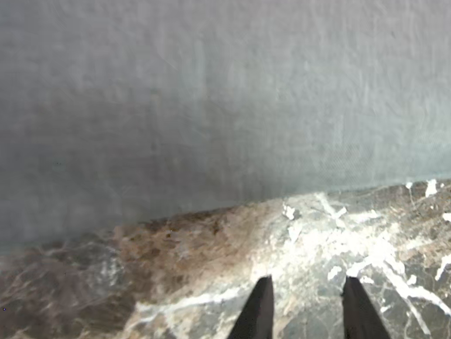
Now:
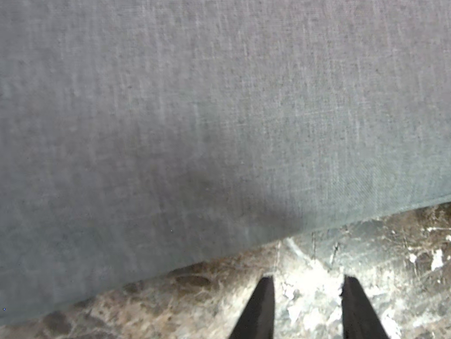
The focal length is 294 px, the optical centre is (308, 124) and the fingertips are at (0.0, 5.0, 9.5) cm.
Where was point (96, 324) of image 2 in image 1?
[90, 239]
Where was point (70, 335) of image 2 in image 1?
[63, 249]
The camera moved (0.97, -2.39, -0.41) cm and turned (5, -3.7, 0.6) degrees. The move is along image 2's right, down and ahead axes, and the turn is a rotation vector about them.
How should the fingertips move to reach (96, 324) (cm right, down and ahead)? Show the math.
Same point in image 1: (90, 239)
Lens distortion: small, but non-square pixels can throw off triangulation
Depth by eye ≈ 12.2 cm
Right of the camera ≈ -8.8 cm
Down from the camera ≈ 7.8 cm
Offset = (right, down, depth) − fingertips = (-8.8, 7.8, 12.2) − (0.0, 5.0, 9.5) = (-8.8, 2.8, 2.7) cm
If I closed now, would that point be between the fingertips? no
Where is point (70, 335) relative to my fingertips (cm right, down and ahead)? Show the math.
Same point in image 1: (63, 249)
Lens distortion: small, but non-square pixels can throw off triangulation
Depth by eye ≈ 11.9 cm
Right of the camera ≈ -9.7 cm
Down from the camera ≈ 8.0 cm
Offset = (right, down, depth) − fingertips = (-9.7, 8.0, 11.9) − (0.0, 5.0, 9.5) = (-9.7, 3.0, 2.4) cm
If I closed now, would that point be between the fingertips? no
